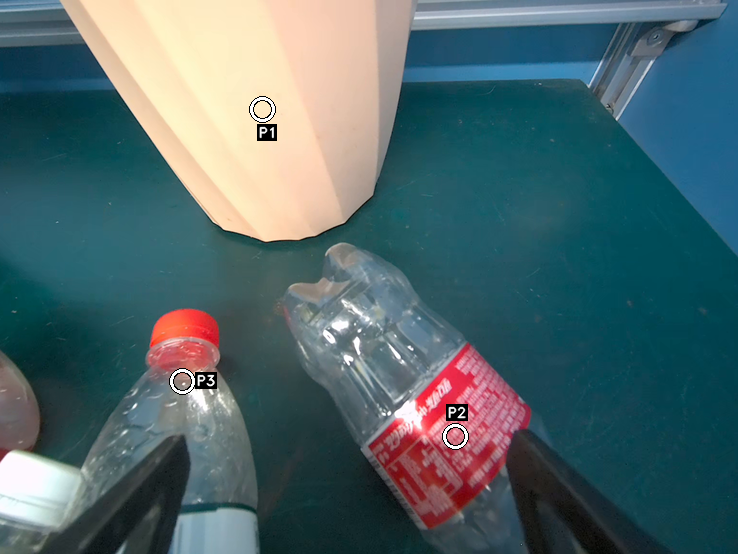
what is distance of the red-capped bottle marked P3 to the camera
Approximately 5.3 inches.
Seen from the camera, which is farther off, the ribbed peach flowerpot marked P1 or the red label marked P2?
That would be the ribbed peach flowerpot.
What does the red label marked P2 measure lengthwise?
Approximately 2.1 inches.
